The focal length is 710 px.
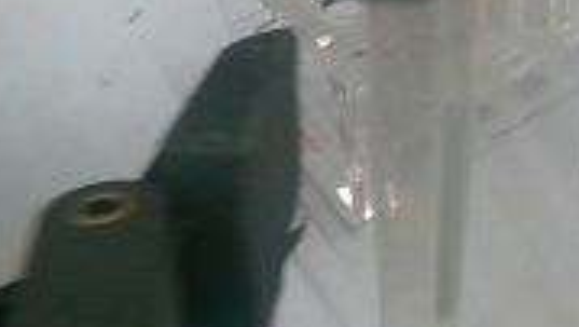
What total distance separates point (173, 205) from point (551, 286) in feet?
0.487

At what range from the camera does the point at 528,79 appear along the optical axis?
0.242 m

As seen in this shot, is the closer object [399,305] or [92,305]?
[92,305]

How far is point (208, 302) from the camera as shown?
0.274 ft

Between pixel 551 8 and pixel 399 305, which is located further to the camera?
pixel 551 8

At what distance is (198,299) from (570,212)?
0.521 feet

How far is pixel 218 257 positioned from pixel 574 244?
0.502 feet

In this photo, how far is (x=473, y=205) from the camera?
0.218 meters

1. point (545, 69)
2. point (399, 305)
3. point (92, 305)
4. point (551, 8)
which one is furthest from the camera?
point (545, 69)

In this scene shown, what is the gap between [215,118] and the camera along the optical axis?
0.085 m

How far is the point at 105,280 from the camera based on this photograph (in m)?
0.067

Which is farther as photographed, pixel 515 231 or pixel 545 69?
pixel 545 69

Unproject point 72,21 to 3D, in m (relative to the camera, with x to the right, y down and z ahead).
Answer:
(-0.091, -0.062, 0.314)

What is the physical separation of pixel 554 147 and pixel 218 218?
0.175 meters

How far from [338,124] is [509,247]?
0.066 metres

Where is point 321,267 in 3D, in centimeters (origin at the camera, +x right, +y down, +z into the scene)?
(1.0, 3.0, 21.5)

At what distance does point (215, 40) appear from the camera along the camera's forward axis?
292mm

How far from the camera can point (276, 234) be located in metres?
0.091

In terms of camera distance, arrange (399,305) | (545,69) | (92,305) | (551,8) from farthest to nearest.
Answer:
(545,69)
(551,8)
(399,305)
(92,305)

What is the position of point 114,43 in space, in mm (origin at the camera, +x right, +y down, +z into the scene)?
(-70, -50, 299)

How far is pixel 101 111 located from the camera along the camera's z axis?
10.80 inches

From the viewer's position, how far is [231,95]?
89mm
